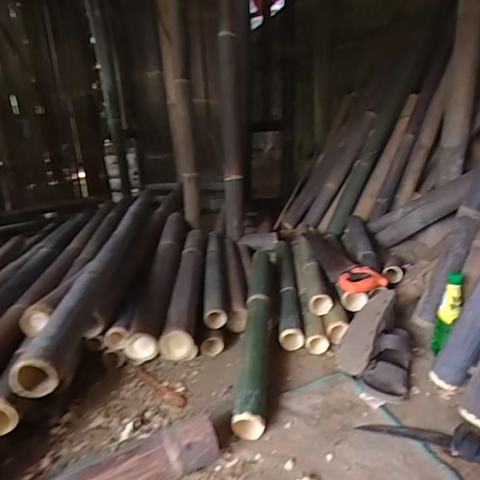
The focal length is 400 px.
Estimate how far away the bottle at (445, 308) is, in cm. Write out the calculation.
Edge pixels: (461, 271), (434, 356)
True size ~ 21.0 cm
Apparent size = sqrt((461 - 434)**2 + (356 - 271)**2) = 89 px
Depth = focal length * true size / apparent size = 400 * 21.0 / 89 = 94.4 cm
